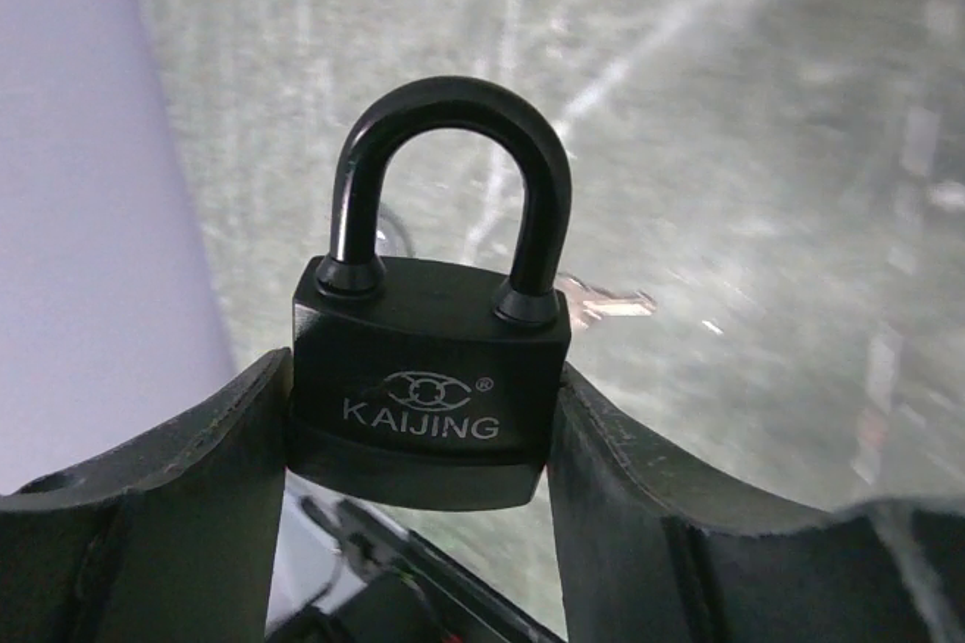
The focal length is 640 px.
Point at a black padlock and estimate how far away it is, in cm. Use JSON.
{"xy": [429, 341], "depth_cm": 11.9}
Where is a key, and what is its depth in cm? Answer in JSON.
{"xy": [594, 304], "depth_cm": 24.3}
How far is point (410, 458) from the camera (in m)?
0.128
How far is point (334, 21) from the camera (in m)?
0.306
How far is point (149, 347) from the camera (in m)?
0.557
